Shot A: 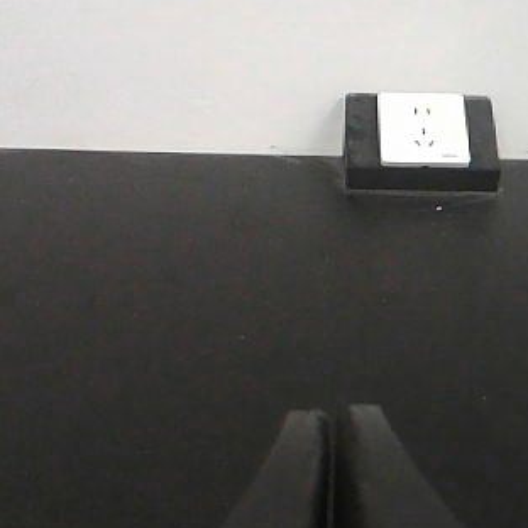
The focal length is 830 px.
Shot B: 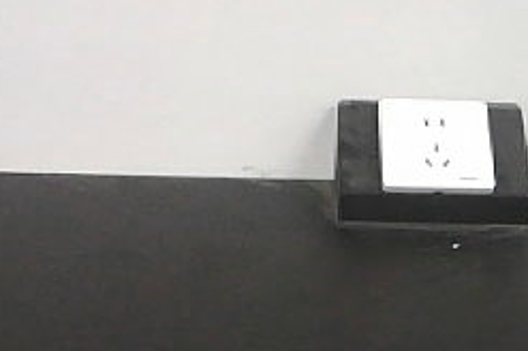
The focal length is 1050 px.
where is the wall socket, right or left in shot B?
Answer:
Right
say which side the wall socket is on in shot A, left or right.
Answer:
Right
